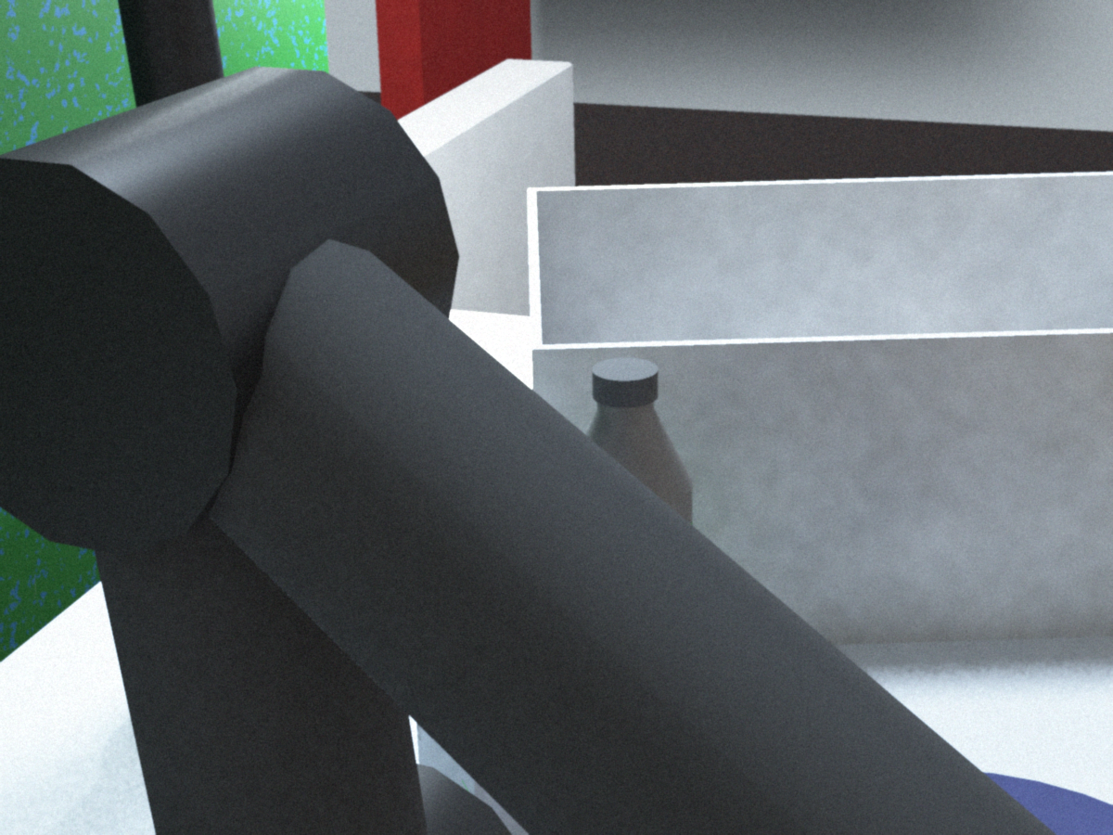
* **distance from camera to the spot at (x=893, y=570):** 0.97 meters
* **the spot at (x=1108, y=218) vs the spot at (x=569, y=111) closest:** The spot at (x=1108, y=218)
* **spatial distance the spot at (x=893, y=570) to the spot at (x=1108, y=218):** 0.36 meters
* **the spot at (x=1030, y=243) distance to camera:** 1.21 meters
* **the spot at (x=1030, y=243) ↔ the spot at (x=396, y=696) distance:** 0.88 meters
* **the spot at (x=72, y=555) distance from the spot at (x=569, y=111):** 1.53 meters
